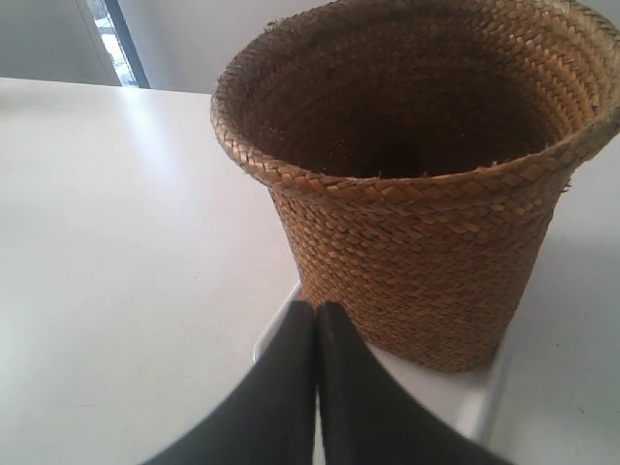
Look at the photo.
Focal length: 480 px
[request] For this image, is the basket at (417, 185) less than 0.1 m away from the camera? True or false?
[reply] False.
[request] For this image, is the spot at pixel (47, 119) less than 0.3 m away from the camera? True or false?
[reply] False.
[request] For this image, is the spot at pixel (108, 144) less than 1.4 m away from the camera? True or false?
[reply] True.
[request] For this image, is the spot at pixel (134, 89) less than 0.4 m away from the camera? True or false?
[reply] False.
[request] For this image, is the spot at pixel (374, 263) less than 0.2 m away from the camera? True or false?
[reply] False.
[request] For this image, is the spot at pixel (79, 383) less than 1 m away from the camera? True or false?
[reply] True.
